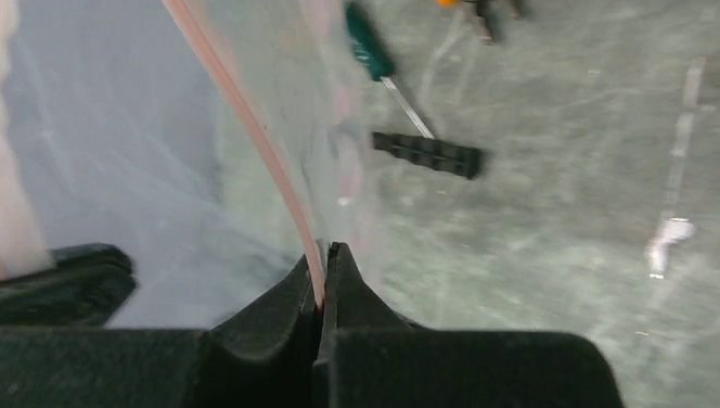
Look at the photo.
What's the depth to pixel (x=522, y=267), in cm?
32.5 centimeters
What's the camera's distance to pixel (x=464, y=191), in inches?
13.7 inches
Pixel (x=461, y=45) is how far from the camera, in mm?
328 millimeters
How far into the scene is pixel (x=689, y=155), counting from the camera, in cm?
24.4 centimeters
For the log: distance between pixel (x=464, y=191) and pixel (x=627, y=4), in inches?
6.0 inches
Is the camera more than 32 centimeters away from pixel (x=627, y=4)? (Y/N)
N
